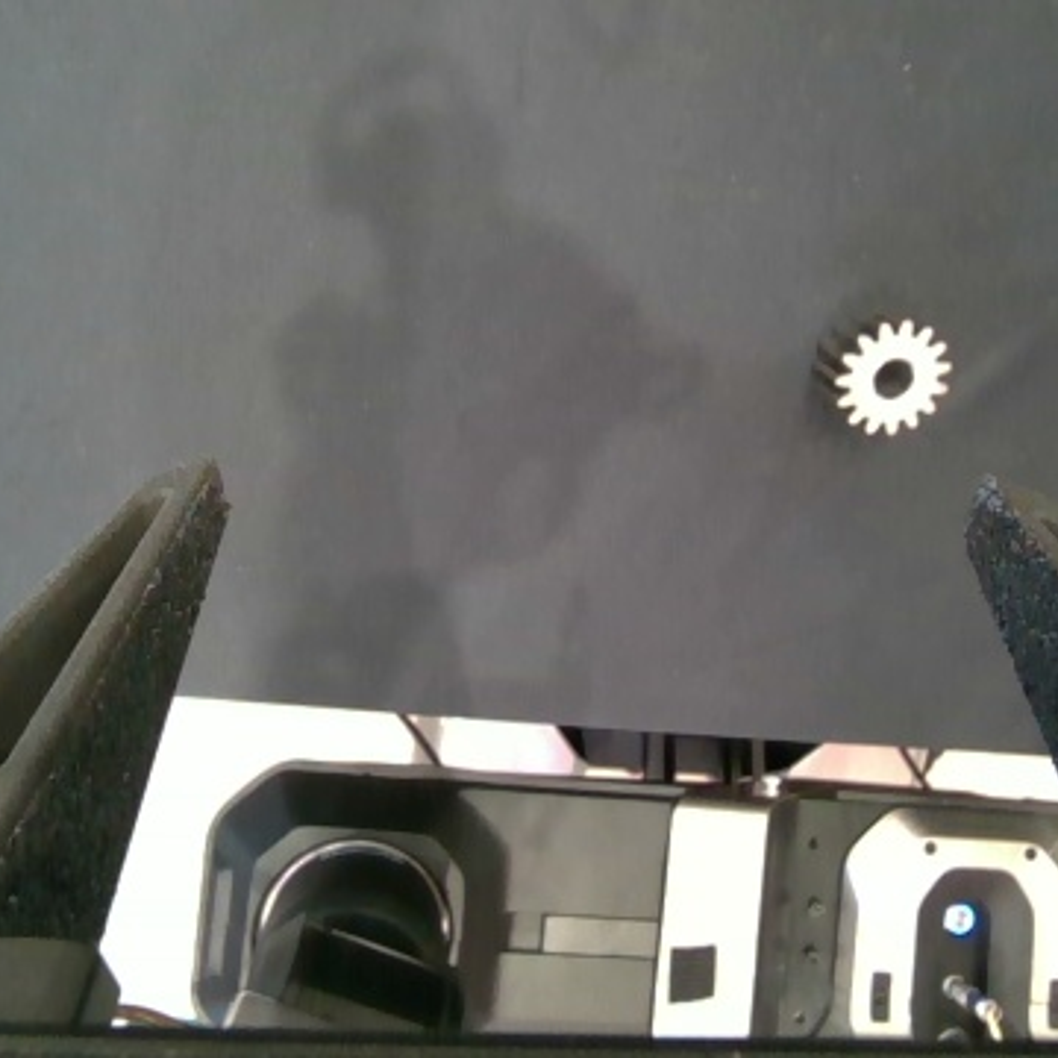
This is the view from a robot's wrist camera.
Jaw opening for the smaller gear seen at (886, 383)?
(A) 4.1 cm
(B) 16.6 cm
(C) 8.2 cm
(A)

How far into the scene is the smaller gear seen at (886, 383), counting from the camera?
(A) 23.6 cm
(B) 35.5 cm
(B)

